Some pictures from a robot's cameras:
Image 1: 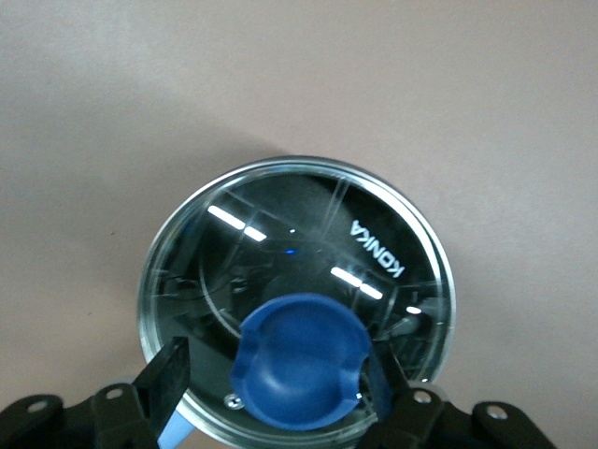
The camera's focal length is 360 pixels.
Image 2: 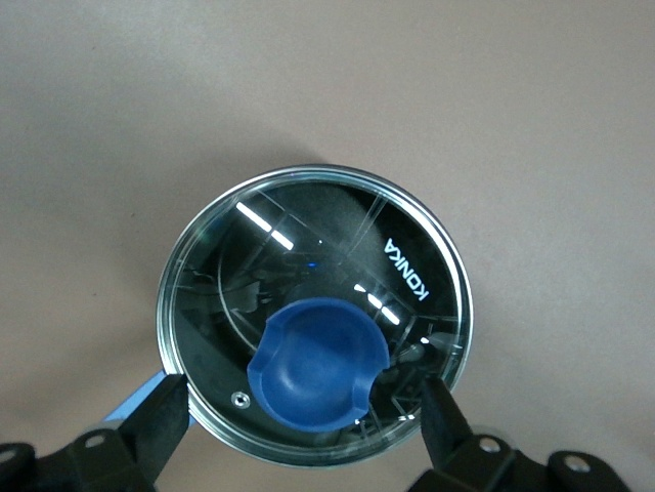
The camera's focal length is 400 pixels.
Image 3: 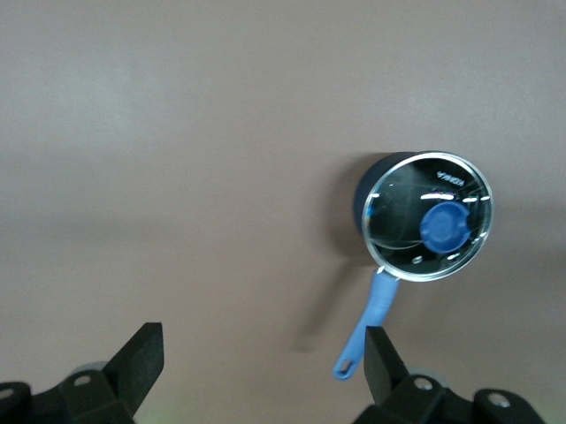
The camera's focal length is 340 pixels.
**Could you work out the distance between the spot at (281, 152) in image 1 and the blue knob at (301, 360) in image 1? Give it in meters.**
0.157

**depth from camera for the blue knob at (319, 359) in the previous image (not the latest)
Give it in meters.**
0.174

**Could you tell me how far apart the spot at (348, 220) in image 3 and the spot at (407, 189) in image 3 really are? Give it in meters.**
0.115

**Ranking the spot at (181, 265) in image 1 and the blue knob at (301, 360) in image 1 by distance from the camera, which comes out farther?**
spot at (181, 265) in image 1

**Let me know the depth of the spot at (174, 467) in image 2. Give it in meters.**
0.319

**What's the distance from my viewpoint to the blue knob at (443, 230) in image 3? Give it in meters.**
0.406

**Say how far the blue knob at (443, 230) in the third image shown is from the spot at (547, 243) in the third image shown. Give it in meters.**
0.280

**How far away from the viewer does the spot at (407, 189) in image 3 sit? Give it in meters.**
0.439

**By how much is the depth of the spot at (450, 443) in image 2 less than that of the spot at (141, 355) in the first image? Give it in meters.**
0.171

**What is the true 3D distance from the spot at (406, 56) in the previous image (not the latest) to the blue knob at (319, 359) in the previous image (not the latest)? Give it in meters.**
0.214

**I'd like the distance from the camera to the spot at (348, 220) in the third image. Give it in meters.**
0.528

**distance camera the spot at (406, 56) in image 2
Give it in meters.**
0.272

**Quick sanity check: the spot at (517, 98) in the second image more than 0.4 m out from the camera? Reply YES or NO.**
NO

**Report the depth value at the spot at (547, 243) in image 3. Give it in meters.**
0.552

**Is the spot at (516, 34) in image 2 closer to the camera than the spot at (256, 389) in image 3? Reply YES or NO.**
YES

